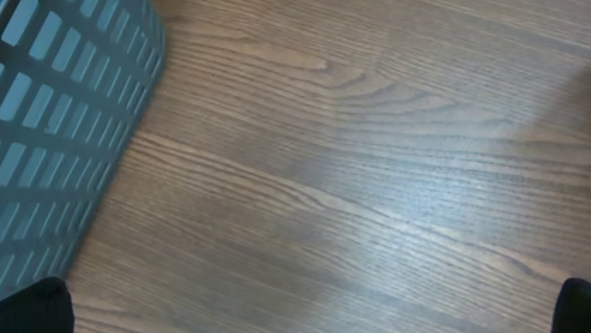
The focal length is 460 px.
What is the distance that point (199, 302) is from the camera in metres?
0.43

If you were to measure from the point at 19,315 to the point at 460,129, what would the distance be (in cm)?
41.4

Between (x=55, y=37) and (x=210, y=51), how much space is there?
21.7cm

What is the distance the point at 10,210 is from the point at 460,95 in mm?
381

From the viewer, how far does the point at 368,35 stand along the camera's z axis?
0.45m

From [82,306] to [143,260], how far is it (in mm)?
71

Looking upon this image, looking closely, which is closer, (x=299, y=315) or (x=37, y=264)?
(x=37, y=264)

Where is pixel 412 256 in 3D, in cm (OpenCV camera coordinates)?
(10.8, 8.2, 42.5)

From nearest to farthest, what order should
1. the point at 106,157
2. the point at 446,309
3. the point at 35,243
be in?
the point at 35,243
the point at 106,157
the point at 446,309

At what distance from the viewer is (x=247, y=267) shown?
43.3cm

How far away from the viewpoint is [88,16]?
0.890 ft

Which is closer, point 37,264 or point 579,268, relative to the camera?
point 37,264

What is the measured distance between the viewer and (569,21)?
1.443 ft

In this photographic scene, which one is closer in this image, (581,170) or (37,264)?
(37,264)

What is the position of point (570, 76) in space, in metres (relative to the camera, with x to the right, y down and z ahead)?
(0.268, -0.087, 0.434)

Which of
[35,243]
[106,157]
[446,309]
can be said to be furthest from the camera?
[446,309]

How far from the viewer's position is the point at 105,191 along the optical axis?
1.406 feet

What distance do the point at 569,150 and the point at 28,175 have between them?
1.467 feet

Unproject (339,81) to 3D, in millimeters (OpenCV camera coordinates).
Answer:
(43, -84, 447)

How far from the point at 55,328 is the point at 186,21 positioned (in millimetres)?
416

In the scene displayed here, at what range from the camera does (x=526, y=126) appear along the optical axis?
43.1 cm

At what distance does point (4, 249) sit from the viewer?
0.30 m

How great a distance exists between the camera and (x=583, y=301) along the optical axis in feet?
0.26
